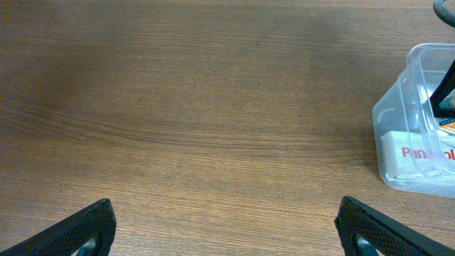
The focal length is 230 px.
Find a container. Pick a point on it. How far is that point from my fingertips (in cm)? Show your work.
Where the fingertips would meet: pixel (225, 210), depth ≈ 9.5 cm
Container: pixel (414, 146), depth ≈ 25.2 cm
Ahead = object depth - fingertip depth = 25.2 - 9.5 = 15.7 cm
Right of the fingertips ≈ 20.7 cm
Down from the fingertips ≈ -1.5 cm
Total distance = sqrt(ahead^2 + right^2 + down^2) = sqrt(15.7^2 + 20.7^2 + (-1.5)^2) = 26.0 cm
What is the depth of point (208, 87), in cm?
34.6
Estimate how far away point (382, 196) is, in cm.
26.5
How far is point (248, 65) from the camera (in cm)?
35.9
